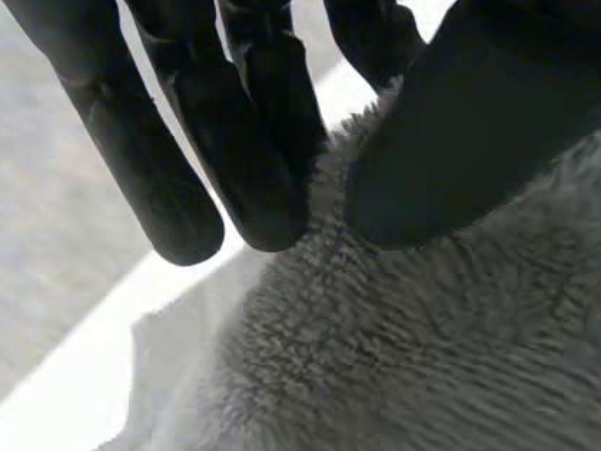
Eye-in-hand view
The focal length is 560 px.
The point at (6,59): more than 30cm from the lens or not?
Answer:
Yes
Give me the depth of the point at (36,265). Measure in cm. No need to be exact. Digits only.
Answer:
60
Please report the distance between the lens and the point at (39,156). Measure in cm. No need to be exact. Digits only.
Answer:
59
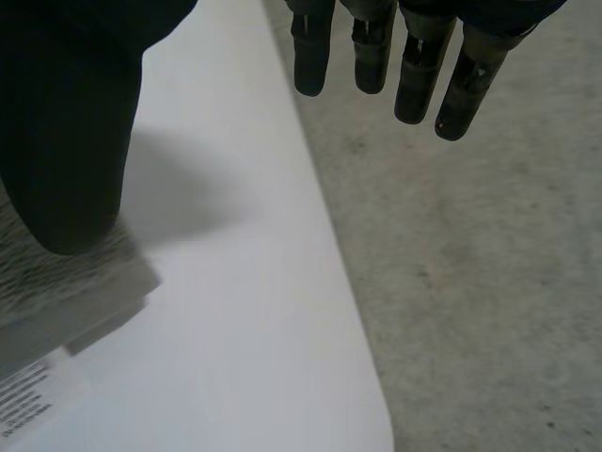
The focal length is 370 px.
The point at (392,324): more than 30cm from the lens or not?
Answer:
Yes
Give me the depth of the point at (447,236). Measure in cm. No need to be exact. Digits only.
Answer:
50
Please report the distance between the lens and the point at (504,119). Measure in cm. No need to be exact. Digits only.
Answer:
46
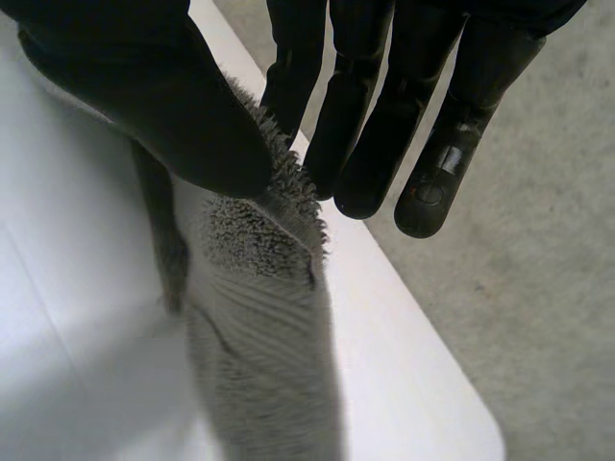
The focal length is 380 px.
The point at (535,348): more than 30cm from the lens or not?
Answer:
Yes
Give me the depth of the point at (307,136). Measure in cm. No need to be exact. Digits only.
Answer:
75
Please report the distance between the lens and the point at (552,150). Measure in cm. No need to be exact. Digits only.
Answer:
54
